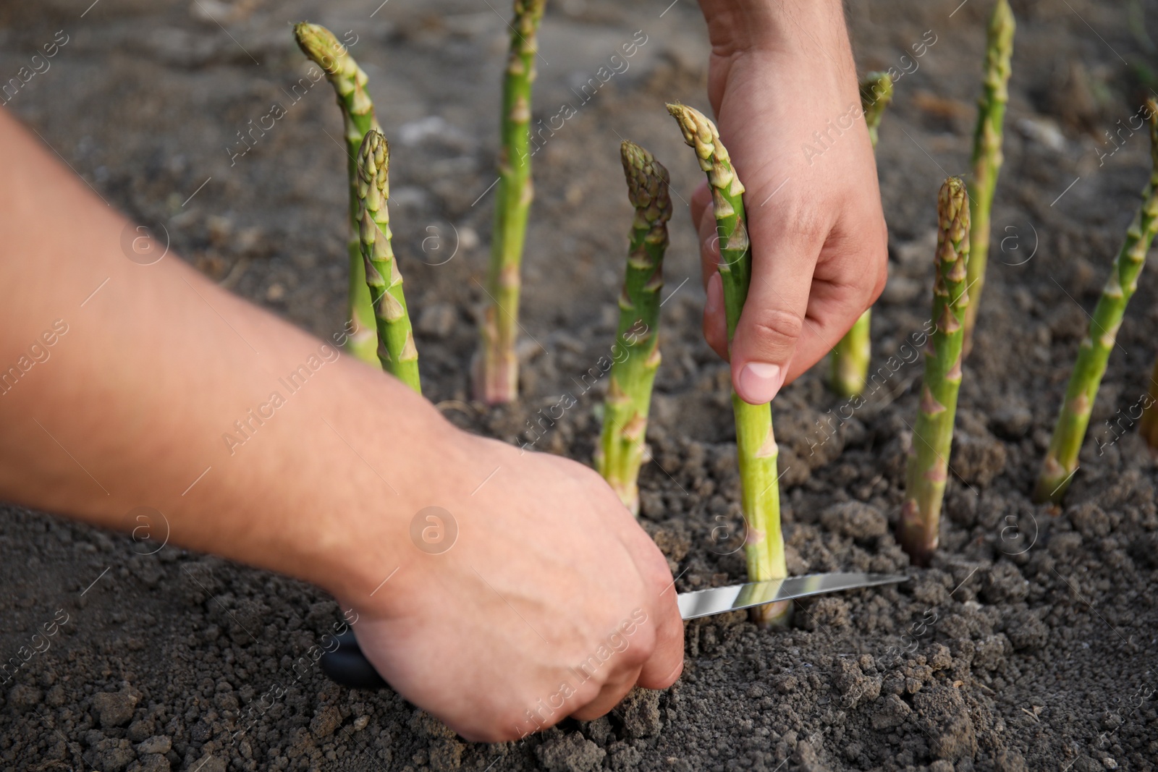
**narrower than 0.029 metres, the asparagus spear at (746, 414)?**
Yes

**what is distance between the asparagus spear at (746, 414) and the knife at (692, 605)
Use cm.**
6.7 centimetres

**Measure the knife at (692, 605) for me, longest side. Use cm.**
20.0 centimetres

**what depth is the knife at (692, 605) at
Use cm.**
42.6 centimetres

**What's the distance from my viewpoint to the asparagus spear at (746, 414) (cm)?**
43.0 centimetres

